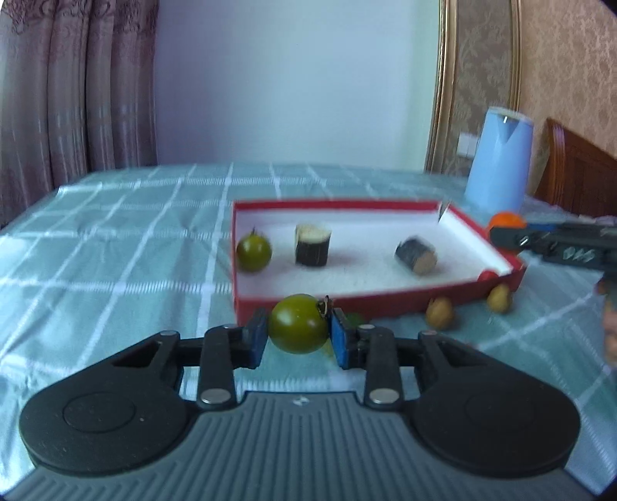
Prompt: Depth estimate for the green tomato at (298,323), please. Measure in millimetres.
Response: 136mm.

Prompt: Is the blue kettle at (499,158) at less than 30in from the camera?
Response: Yes.

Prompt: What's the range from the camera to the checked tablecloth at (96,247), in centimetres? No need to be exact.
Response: 29cm.

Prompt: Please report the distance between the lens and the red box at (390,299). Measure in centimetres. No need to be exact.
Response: 21cm.

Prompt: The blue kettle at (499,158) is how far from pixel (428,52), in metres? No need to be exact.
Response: 0.75m.

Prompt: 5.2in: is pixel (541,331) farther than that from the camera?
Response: Yes.

